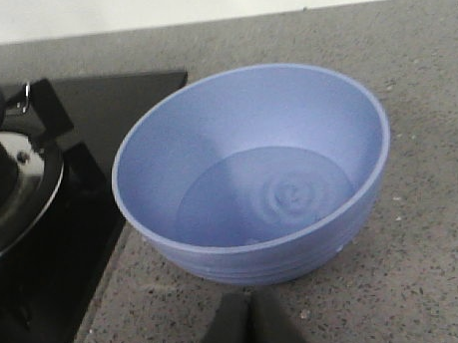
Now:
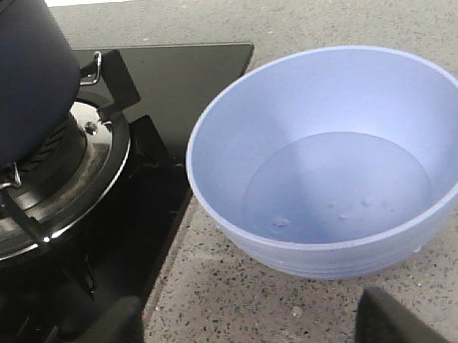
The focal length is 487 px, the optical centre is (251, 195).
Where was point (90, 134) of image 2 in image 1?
[22, 163]
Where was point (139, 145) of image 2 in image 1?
[74, 172]
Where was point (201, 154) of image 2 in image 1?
[127, 171]
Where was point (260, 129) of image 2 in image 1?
[190, 146]
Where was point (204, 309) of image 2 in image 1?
[139, 328]
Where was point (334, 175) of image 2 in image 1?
[265, 188]
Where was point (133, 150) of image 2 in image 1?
[67, 177]
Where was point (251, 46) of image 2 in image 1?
[185, 73]
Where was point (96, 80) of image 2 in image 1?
[25, 109]
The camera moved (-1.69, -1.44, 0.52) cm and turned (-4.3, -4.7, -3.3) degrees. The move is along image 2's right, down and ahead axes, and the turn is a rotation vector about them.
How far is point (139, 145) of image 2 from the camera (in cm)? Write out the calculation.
Match in image 1: (74, 172)
Lens distortion: small
Corrected for the turn = (74, 172) rotated by (4.3, 4.7, 3.3) degrees = (120, 127)
Parallax in x = 120 - 139 = -19 px
Pixels from centre = 120 - 251 = -131 px
Depth = (focal length × move right - pixels from centre × move ahead) / parallax = (487 × (-1.69) - (-131) × 0.52) / (-19) = (-823.03 - (-68.12)) / (-19) = -754.91 / (-19) = 39.7 cm
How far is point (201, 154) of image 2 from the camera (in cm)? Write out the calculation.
Match in image 1: (127, 171)
Lens distortion: small
Corrected for the turn = (127, 171) rotated by (4.3, 4.7, 3.3) degrees = (171, 129)
Parallax in x = 171 - 201 = -30 px
Pixels from centre = 171 - 251 = -80 px
Depth = (focal length × move right - pixels from centre × move ahead) / parallax = (487 × (-1.69) - (-80) × 0.52) / (-30) = (-823.03 - (-41.6)) / (-30) = -781.43 / (-30) = 26.0 cm
